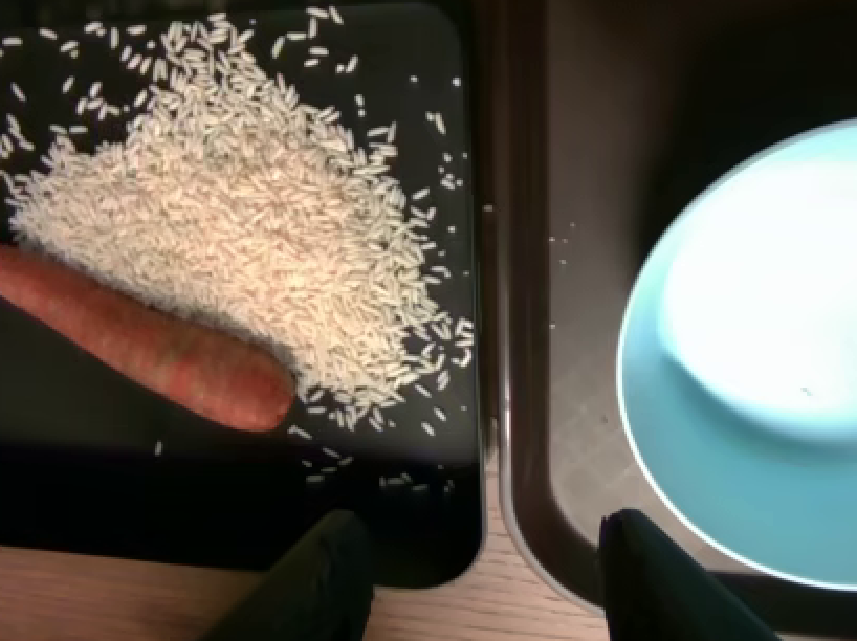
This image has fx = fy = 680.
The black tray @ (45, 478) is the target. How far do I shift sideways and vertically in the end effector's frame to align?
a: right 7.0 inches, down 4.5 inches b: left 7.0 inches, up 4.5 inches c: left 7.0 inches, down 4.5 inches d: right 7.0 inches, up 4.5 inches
c
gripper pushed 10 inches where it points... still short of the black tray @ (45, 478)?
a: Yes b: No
b
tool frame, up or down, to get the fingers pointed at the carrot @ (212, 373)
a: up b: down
b
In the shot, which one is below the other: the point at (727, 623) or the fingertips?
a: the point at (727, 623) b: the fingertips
a
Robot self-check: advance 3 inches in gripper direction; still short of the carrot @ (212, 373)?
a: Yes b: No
a
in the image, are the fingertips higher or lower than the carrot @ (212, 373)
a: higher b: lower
b
